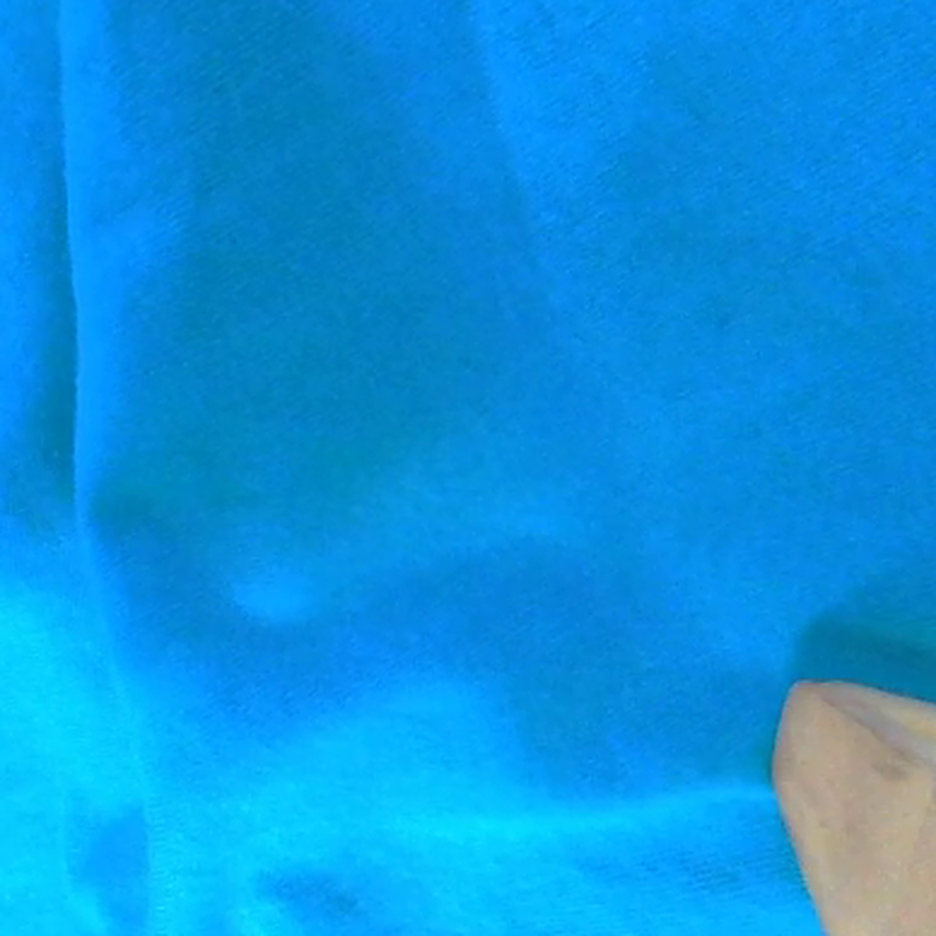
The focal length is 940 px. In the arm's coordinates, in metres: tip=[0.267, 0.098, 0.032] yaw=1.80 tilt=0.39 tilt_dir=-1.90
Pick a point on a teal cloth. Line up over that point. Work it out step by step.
Teal cloth: pixel (360, 276)
Spot straight below the gripper: (401, 666)
Gap right in the image ≈ -0.003 m
Gap up in the image ≈ 0.044 m
Image right, in the arm's axes = (cos(yaw), sin(yaw)) = (cos(1.80), sin(1.80)) = (-0.227, 0.974)
Image up, in the arm's axes = (-sin(yaw), cos(yaw)) = (-0.974, -0.227)
Move = gap right * image right + gap up * image up = -0.003 * (-0.227, 0.974) + 0.044 * (-0.974, -0.227) = (-0.042, -0.013) m
Target = tip + move = (0.267, 0.098) + (-0.042, -0.013) = (0.225, 0.085) m
Length of the move = sqrt((-0.042)^2 + (-0.013)^2) = 0.044 m
Lined up already (within 0.02 m)? 0.044 >= 0.02, so no
